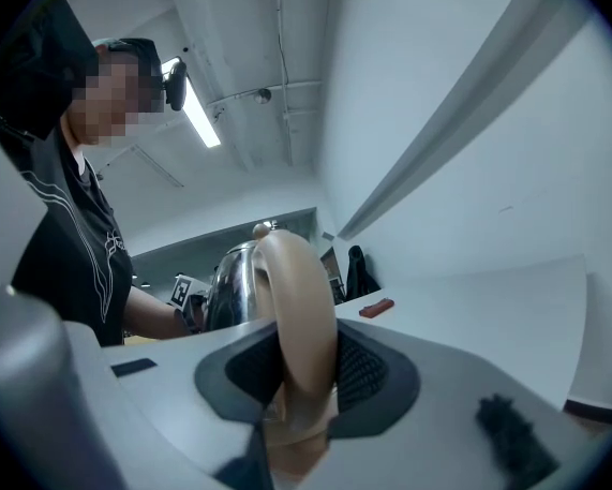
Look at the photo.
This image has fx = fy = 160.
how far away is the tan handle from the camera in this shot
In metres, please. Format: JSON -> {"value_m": 0.08}
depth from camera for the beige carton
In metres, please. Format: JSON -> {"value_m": null}
